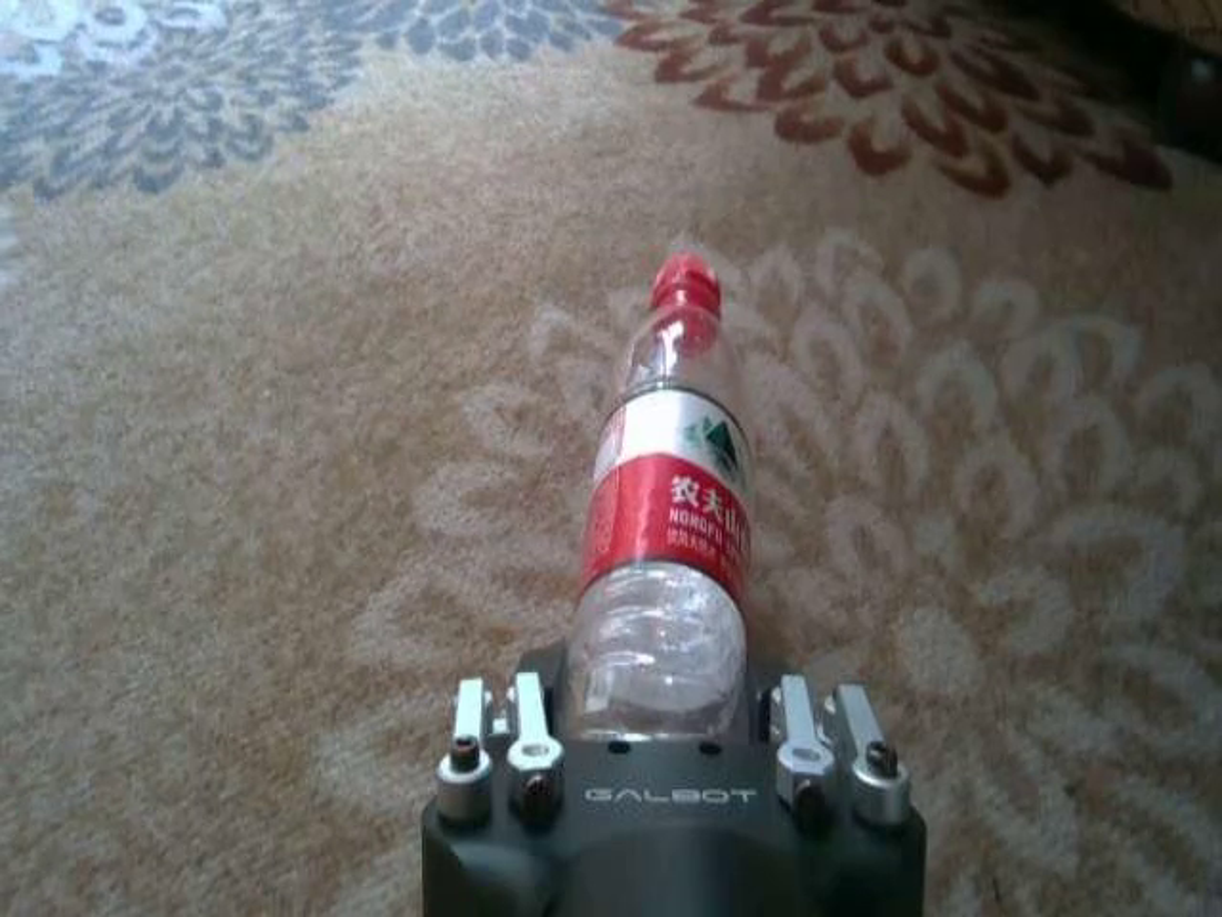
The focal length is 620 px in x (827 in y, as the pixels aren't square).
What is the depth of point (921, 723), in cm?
22.5
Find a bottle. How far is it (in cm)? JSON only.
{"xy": [655, 640], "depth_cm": 17.0}
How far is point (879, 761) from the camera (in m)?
0.12
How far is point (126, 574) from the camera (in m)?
0.25
